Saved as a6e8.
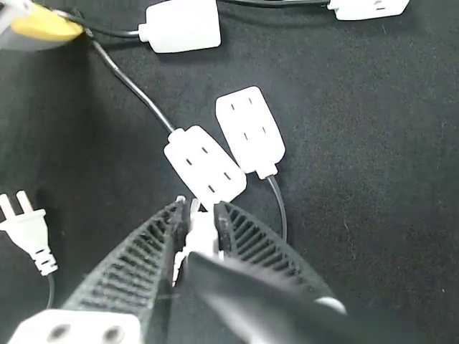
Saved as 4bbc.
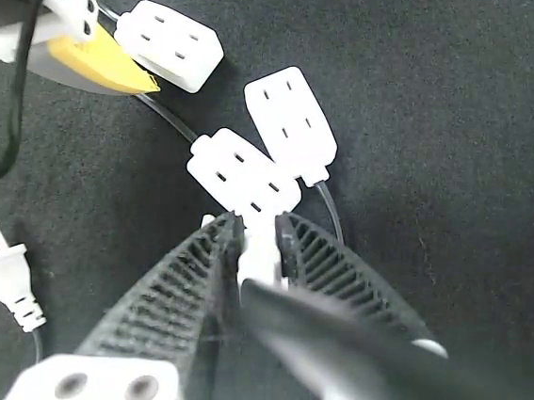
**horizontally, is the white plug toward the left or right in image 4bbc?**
left

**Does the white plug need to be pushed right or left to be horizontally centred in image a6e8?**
right

